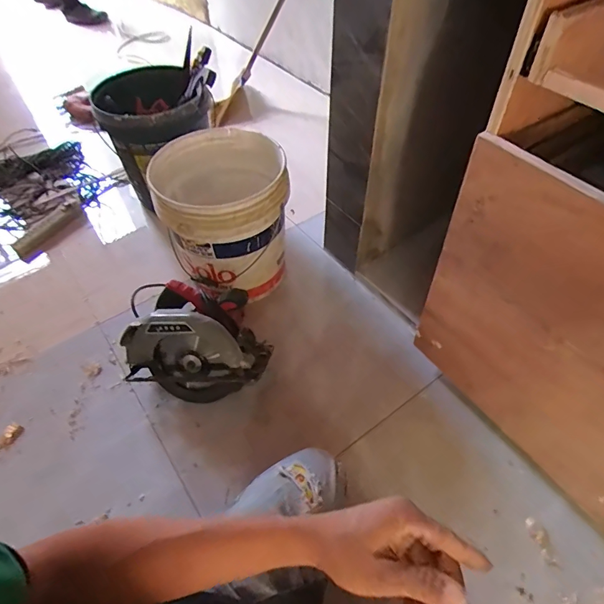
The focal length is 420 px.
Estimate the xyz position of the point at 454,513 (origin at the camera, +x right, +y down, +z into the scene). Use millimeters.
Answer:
(272, 377, 747)

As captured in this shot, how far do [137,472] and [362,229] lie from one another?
0.697 m

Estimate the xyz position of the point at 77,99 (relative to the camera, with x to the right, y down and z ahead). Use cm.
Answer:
(-98.5, -88.6, 183.6)

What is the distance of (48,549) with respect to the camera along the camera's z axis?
1.167 feet

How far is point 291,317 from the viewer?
1146 mm

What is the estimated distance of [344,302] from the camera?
3.711ft

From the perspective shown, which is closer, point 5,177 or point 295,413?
point 295,413

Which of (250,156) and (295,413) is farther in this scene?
(250,156)

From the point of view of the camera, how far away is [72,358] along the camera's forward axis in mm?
985

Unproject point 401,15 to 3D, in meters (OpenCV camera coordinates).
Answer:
(0.148, -0.427, 0.624)

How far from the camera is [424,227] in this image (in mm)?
1111

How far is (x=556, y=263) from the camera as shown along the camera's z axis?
20.91 inches

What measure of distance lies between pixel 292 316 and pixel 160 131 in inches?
23.00

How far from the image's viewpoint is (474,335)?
75.4 cm

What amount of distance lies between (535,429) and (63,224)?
134.1 centimetres

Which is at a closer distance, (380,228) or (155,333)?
(155,333)

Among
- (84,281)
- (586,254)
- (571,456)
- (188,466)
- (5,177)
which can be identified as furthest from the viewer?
(5,177)

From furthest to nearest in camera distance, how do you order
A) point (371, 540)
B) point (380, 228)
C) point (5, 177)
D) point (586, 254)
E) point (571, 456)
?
point (5, 177) → point (380, 228) → point (571, 456) → point (586, 254) → point (371, 540)

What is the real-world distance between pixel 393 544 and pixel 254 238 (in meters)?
0.658

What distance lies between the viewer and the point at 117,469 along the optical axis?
0.824 metres

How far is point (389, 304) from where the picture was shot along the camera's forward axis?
43.05 inches

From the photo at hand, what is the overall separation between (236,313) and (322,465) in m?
0.410

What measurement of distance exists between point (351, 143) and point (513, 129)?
1.303 feet
